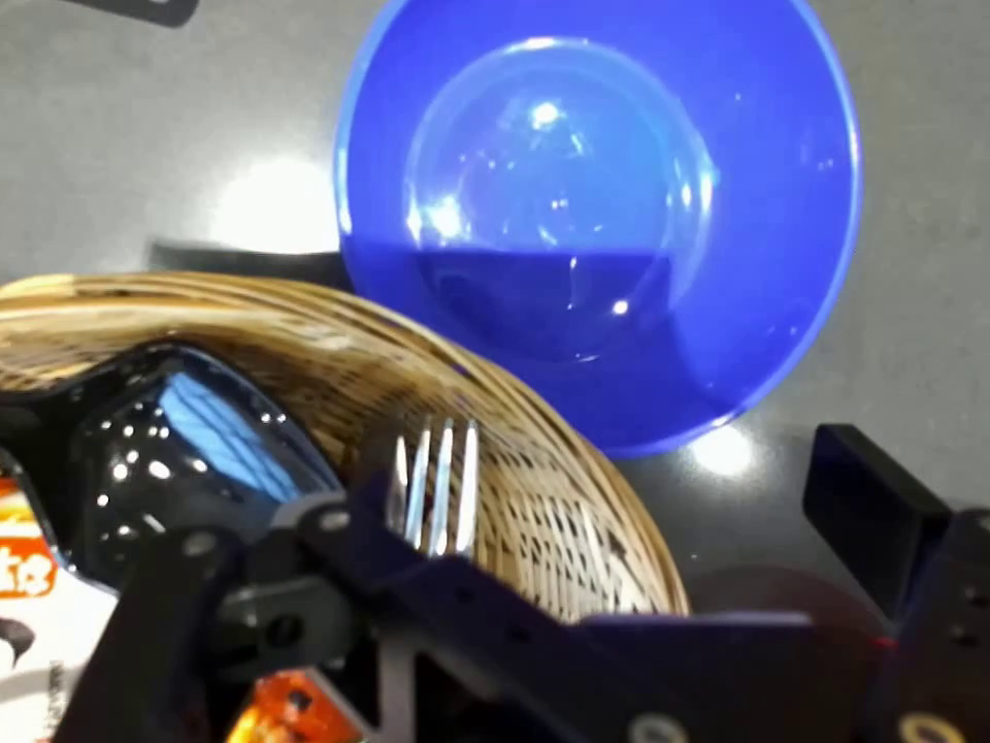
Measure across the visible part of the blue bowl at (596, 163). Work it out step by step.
Real size ≈ 13.9 cm
Edges: (340, 228), (855, 228)
Size in the image = 855 - 340 = 515 px
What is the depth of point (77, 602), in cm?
16.7
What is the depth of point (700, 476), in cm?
25.4
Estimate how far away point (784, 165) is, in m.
0.221
